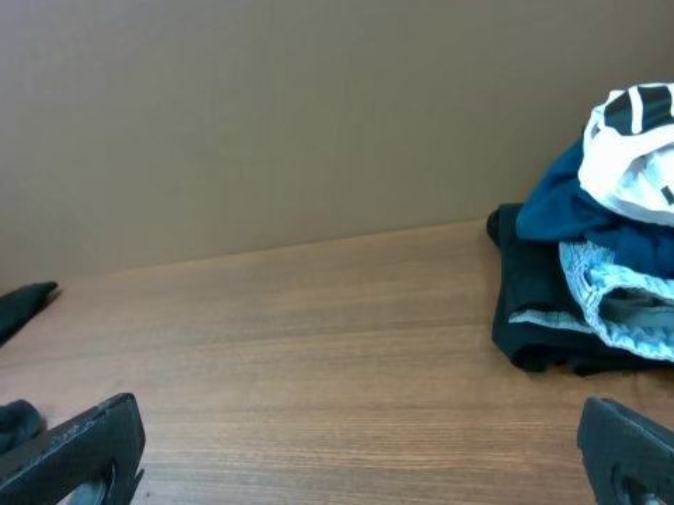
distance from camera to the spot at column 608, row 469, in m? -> 0.082
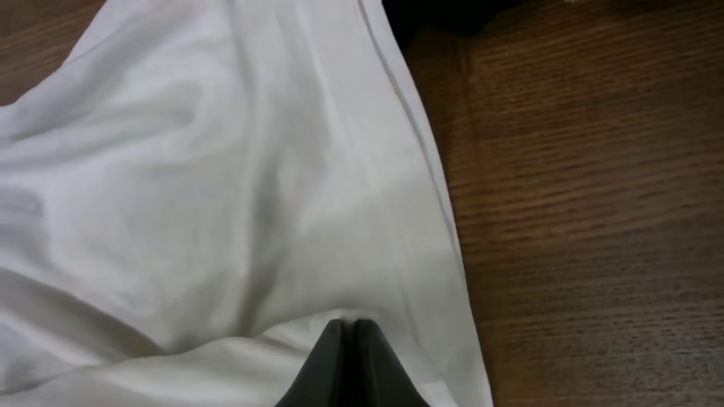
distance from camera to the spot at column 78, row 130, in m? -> 0.174
